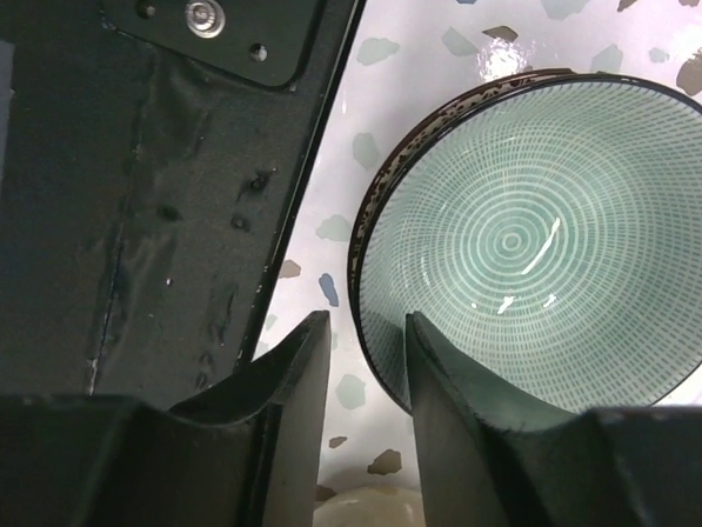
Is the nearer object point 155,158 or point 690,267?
point 690,267

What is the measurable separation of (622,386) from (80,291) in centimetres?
21.4

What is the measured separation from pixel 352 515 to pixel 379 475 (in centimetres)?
4.6

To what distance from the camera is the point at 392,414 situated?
0.226m

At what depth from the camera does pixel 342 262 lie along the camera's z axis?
0.658 ft

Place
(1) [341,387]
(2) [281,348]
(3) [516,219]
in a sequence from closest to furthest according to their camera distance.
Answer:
1. (2) [281,348]
2. (3) [516,219]
3. (1) [341,387]

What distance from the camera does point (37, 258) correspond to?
0.198 metres

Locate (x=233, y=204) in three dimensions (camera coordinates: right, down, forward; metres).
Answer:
(-0.048, -0.024, 0.191)

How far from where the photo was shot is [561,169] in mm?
146

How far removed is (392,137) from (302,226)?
0.052 metres

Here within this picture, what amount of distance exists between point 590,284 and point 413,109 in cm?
9.2

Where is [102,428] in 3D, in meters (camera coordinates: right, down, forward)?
(-0.018, 0.012, 0.033)

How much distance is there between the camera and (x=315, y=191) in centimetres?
19.1

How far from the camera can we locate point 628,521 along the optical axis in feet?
0.093

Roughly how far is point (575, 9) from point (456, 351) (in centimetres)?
14.1

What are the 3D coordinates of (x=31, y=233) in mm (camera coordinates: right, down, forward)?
(-132, -12, 195)

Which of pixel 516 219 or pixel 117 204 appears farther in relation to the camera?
pixel 117 204

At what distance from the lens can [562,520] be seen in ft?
0.100

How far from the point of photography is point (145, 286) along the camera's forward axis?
20.3 centimetres

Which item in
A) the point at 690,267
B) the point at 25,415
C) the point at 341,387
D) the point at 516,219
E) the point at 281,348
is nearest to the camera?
the point at 25,415

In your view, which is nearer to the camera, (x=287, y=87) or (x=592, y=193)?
(x=592, y=193)

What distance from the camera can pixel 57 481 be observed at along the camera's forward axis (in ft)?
0.102

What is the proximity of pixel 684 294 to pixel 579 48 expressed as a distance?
0.320 feet
